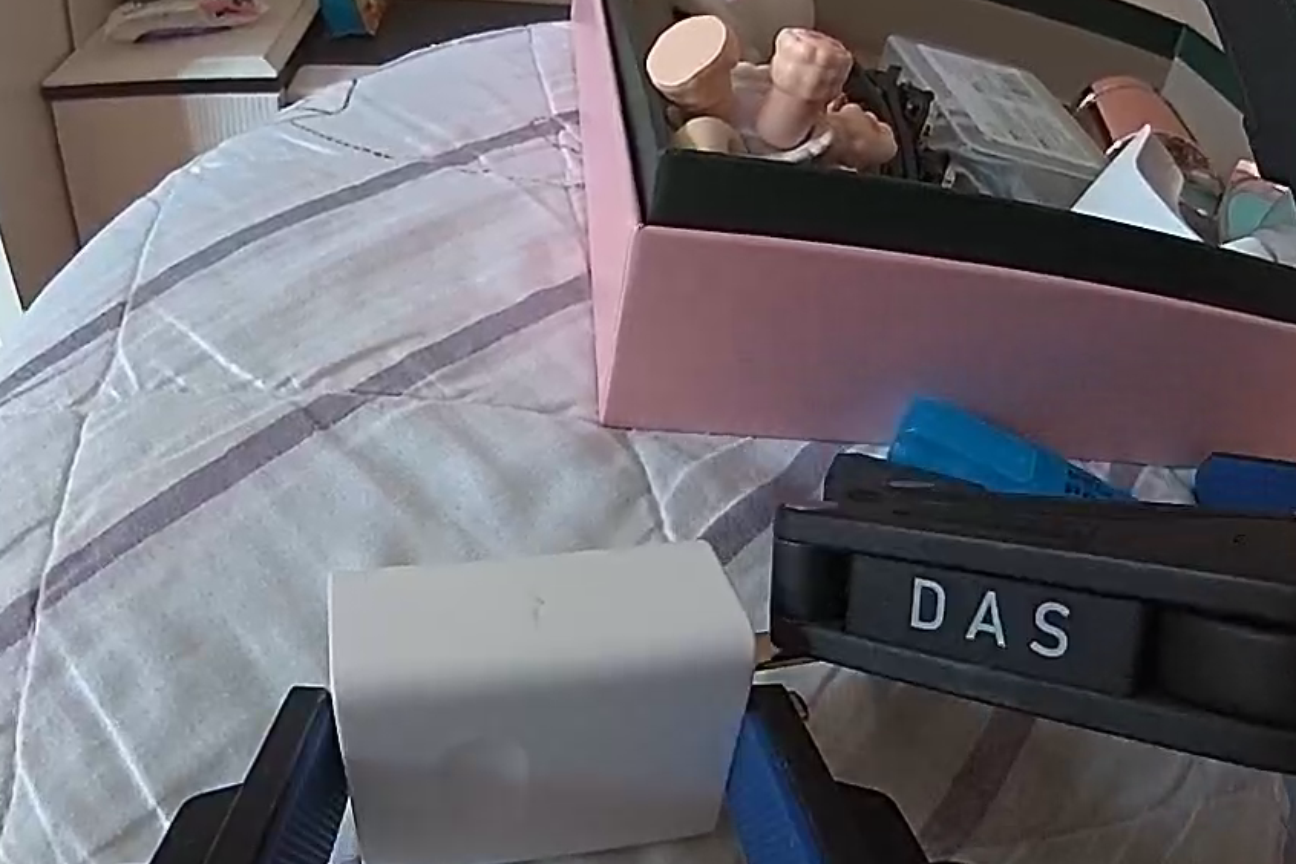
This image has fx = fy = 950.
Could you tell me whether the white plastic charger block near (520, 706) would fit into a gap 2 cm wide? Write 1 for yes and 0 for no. 0
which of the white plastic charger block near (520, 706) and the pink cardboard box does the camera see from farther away the pink cardboard box
